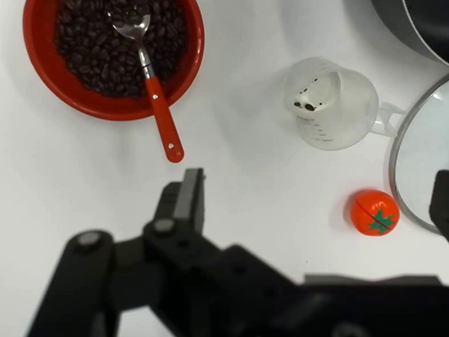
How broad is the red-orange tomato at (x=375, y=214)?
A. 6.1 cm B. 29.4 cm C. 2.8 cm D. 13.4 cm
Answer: A
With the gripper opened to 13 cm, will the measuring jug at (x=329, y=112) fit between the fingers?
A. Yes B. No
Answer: A
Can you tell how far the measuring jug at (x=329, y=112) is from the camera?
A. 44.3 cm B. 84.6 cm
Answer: A
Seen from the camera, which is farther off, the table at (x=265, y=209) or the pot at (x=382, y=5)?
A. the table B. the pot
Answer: A
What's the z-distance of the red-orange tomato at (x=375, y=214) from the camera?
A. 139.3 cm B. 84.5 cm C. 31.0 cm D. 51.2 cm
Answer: D
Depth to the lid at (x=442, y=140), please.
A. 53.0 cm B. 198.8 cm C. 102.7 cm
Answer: A
